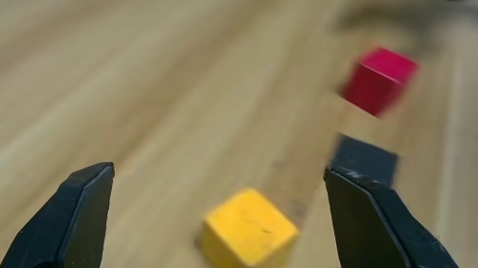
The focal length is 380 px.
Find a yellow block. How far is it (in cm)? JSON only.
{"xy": [247, 238], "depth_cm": 20.2}
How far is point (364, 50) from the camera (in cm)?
41.1
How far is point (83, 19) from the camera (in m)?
0.449
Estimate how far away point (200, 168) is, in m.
0.289
